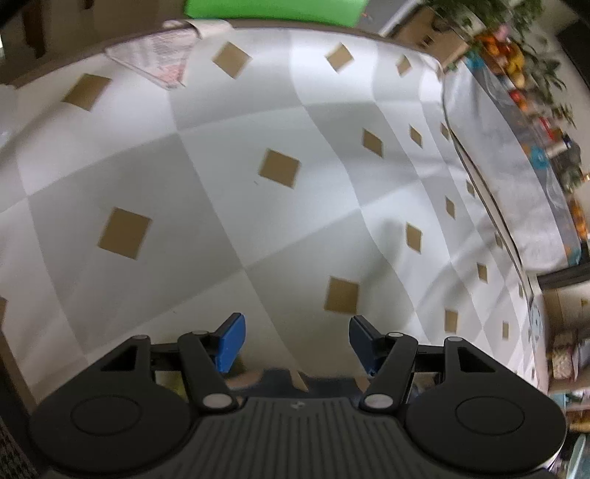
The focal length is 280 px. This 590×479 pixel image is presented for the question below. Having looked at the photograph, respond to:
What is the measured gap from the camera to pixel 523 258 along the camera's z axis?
47.31 inches

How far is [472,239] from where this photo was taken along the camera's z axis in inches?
22.00

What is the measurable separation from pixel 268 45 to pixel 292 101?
9.5 centimetres

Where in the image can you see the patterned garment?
(280, 380)

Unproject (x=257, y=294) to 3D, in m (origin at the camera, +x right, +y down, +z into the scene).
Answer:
(-0.041, 0.039, 0.279)

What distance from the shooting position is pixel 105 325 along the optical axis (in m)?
0.21

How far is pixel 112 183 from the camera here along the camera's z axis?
0.23 metres

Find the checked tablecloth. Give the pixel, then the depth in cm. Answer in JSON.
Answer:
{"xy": [221, 176], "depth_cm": 28.2}

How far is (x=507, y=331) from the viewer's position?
1.710 ft

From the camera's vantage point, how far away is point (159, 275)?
239 mm

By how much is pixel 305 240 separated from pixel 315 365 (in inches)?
5.61

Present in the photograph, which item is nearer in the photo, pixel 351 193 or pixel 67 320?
pixel 67 320

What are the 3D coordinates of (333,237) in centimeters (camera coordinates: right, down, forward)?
(4.6, -2.4, 34.2)

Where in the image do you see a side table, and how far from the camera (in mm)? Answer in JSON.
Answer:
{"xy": [516, 165], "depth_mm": 1025}

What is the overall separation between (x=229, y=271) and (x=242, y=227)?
48 millimetres

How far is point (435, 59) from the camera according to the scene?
20.08 inches

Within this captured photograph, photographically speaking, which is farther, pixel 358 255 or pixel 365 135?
pixel 365 135

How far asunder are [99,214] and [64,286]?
79mm

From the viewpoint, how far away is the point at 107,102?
0.21 meters

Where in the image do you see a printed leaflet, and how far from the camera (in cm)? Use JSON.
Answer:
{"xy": [158, 62], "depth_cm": 22.3}

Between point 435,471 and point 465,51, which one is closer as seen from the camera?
point 435,471
